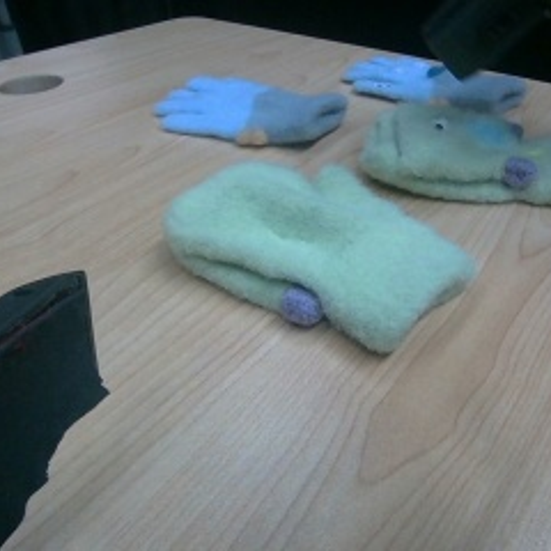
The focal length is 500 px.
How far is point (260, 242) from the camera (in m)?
0.187
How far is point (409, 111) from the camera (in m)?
0.266
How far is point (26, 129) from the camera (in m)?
0.326
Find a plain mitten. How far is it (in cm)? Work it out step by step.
Position in the image: (322, 246)
Edges: (197, 186), (435, 305)
Size in the image = sqrt((435 - 197)^2 + (305 - 186)^2) = 266 px
Physical size ≈ 10.6 cm
Distance = focal length * physical size / size in the image = 500 * 10.6 / 266 = 19.9 cm
